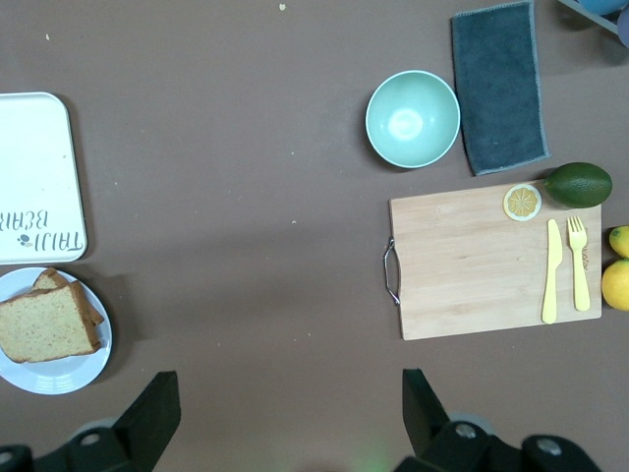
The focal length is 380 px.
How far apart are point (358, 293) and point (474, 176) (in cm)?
26.2

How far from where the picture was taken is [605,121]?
0.580 m

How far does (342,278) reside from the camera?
626mm

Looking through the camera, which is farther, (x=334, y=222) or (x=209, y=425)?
(x=209, y=425)

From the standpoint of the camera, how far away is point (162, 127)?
1.925 ft

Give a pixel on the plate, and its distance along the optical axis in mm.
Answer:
[60,373], 637 mm

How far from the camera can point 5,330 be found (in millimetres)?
576

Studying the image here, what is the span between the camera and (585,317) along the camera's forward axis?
0.625m

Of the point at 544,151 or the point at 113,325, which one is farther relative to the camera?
the point at 113,325

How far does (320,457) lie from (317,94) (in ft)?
2.052

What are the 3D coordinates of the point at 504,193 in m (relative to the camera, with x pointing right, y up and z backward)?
(0.294, 0.069, -0.592)

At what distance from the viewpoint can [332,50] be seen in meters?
0.566

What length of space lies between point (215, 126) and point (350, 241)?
277mm

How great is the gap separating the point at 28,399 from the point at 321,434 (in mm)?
527

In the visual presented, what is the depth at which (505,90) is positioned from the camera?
571 mm

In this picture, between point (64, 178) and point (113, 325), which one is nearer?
point (64, 178)

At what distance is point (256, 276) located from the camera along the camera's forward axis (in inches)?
24.67

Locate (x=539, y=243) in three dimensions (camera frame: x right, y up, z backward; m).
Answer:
(0.356, -0.009, -0.605)
